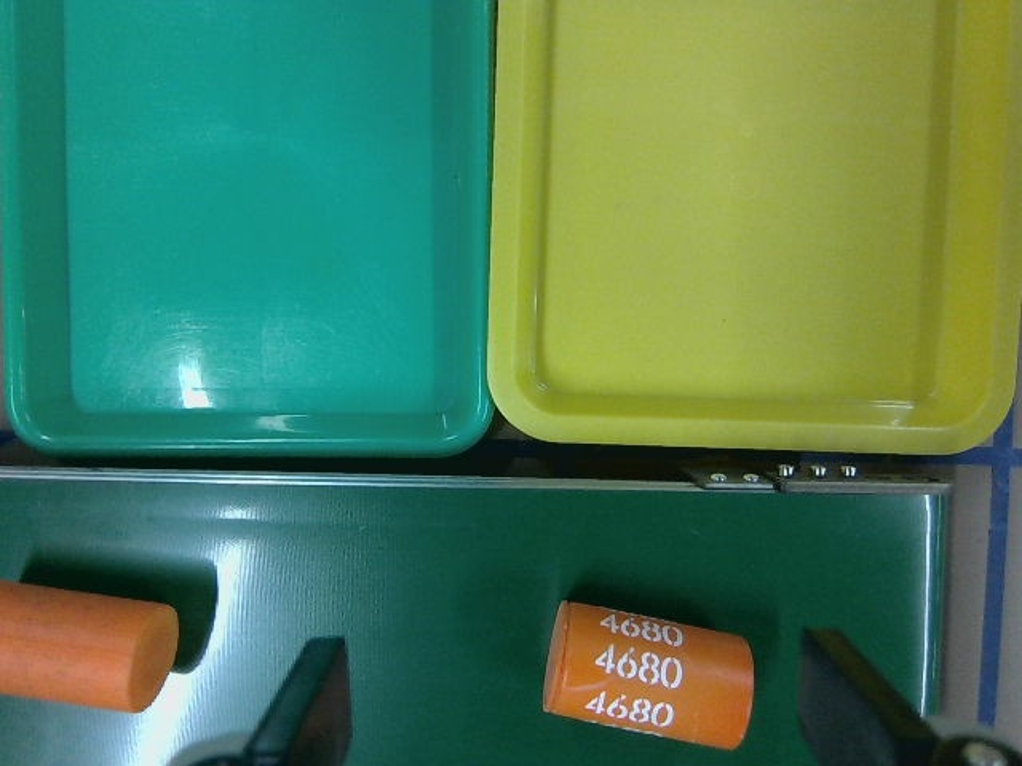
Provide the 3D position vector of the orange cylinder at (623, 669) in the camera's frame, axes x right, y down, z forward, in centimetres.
4.6, 12.0, 31.0
